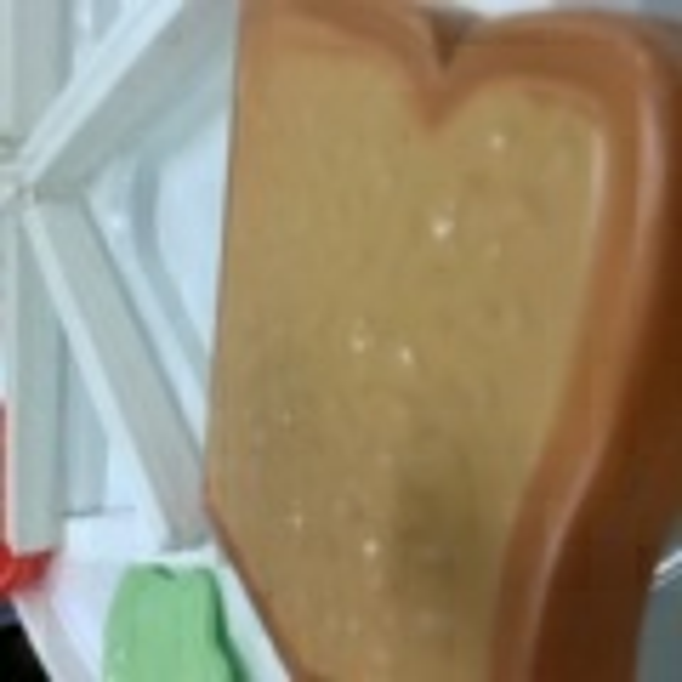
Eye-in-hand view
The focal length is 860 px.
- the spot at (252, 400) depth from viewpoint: 114 mm.
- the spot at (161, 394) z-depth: 153 mm.
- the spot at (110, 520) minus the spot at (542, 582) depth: 126 mm.
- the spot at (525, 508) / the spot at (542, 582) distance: 6 mm.
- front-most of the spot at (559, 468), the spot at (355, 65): The spot at (559, 468).
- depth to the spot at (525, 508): 65 mm.
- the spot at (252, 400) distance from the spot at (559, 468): 60 mm.
